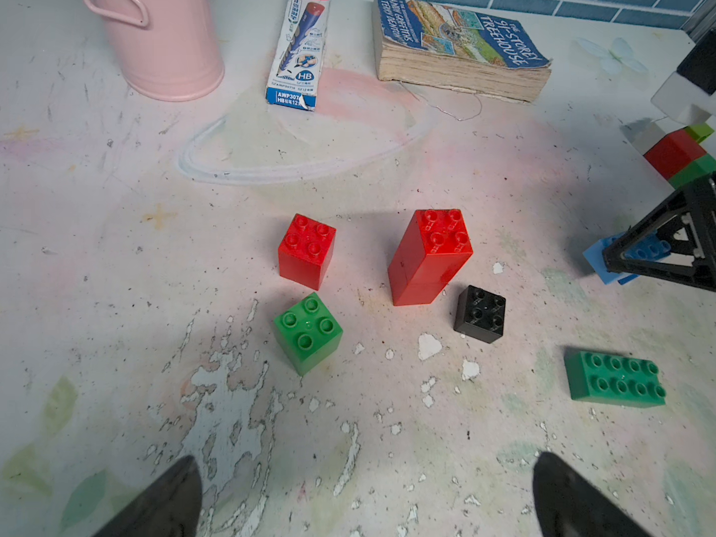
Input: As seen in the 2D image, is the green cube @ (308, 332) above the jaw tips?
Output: Yes.
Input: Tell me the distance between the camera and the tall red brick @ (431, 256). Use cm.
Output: Around 21.2 centimeters.
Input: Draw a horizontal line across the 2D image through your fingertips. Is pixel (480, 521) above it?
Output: No.
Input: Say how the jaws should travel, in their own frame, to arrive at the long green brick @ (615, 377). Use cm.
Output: The hand-frame displacement from the fingertips to the long green brick @ (615, 377) is 19.0 centimeters to the right, 10.0 centimeters down and 13.3 centimeters forward.
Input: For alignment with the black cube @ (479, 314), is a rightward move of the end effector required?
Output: yes
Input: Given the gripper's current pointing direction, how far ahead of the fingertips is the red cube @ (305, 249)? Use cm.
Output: Roughly 15.4 centimeters.
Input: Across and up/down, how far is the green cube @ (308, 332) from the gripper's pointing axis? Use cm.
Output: In the gripper frame, pointing the fingers straight at the green cube @ (308, 332) calls for a shift of 3.6 centimeters to the left and 4.2 centimeters down.
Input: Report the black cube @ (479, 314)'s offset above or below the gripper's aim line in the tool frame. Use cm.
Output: In the gripper's frame, the vertical correction needed to align with the black cube @ (479, 314) is 5.9 centimeters down.
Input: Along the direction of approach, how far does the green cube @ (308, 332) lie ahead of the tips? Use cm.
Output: About 10.9 centimeters.
